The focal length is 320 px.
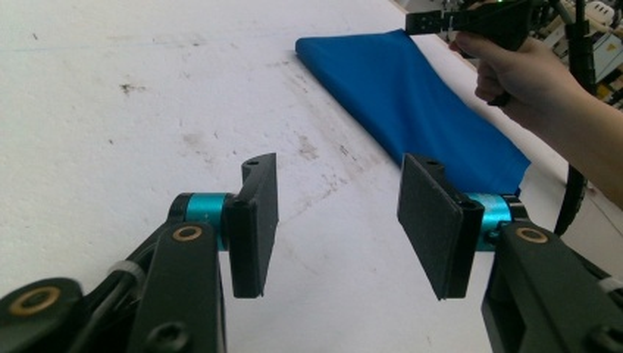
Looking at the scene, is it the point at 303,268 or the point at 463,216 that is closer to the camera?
the point at 463,216

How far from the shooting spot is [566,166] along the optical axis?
0.417m

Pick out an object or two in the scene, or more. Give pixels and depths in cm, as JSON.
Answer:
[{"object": "cloth", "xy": [412, 103], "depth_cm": 32.3}]

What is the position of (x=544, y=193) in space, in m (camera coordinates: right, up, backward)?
(0.248, -0.018, -0.338)

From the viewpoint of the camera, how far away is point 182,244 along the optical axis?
0.213 feet

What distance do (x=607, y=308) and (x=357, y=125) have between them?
22.4 cm

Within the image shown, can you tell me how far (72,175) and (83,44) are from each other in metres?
0.101

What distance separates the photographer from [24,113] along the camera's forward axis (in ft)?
0.499

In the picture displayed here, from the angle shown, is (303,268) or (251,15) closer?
(303,268)

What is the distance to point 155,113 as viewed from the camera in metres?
0.185

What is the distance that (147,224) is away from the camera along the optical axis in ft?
0.474

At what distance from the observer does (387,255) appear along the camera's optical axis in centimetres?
19.2

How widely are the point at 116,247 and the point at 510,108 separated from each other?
1.293 feet

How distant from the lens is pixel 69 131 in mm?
156

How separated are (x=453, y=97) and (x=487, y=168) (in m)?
0.109

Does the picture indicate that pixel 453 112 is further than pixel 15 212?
Yes

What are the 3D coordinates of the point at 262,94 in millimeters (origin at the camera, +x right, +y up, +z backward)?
(-37, 61, -238)

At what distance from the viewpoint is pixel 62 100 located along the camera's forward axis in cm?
16.5
